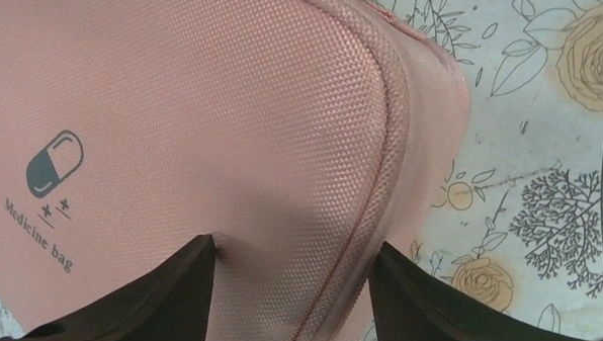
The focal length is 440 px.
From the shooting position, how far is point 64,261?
0.192 meters

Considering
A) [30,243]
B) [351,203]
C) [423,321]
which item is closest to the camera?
[423,321]

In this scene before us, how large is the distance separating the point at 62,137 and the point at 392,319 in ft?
0.500

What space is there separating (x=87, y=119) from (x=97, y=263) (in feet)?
0.195

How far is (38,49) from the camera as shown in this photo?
18.5 centimetres

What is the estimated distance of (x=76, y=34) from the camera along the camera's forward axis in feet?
0.560

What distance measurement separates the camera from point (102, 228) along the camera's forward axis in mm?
176

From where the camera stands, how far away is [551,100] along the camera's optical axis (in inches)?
6.86

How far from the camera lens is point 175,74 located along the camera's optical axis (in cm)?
14.6

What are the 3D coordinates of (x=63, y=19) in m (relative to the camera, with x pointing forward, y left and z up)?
(0.174, 0.095, 0.060)

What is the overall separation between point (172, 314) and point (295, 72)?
7.1cm

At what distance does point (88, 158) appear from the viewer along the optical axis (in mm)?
175

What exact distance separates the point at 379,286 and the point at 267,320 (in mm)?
37

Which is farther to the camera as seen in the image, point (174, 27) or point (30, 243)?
point (30, 243)

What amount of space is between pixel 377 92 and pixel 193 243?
0.233 ft

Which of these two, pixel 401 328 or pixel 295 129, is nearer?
pixel 401 328

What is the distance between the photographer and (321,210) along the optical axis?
12.4 cm

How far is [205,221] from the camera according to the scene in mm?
147

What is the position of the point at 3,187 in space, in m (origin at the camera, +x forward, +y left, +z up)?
(0.213, 0.148, -0.009)

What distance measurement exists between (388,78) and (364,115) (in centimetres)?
1.1

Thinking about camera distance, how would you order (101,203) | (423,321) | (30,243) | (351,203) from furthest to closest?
(30,243) > (101,203) > (351,203) > (423,321)

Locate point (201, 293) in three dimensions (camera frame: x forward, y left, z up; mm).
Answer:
(129, 30, -37)

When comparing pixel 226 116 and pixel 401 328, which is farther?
pixel 226 116
